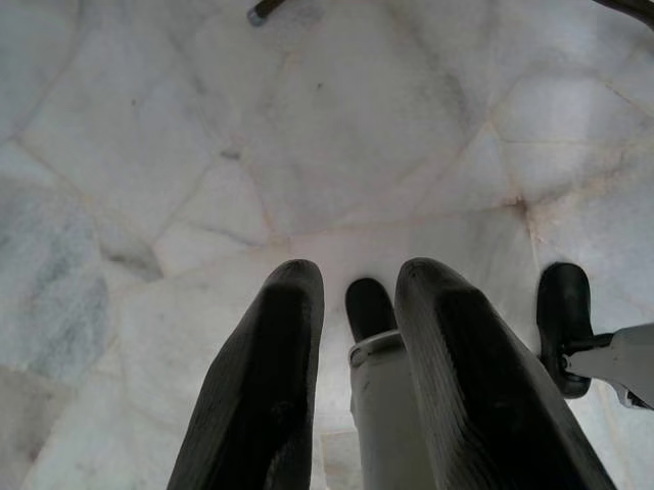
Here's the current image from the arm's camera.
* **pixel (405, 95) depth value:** 65.0 cm
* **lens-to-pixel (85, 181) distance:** 70.9 cm
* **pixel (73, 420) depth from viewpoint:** 71.0 cm
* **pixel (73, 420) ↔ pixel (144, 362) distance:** 16.7 cm
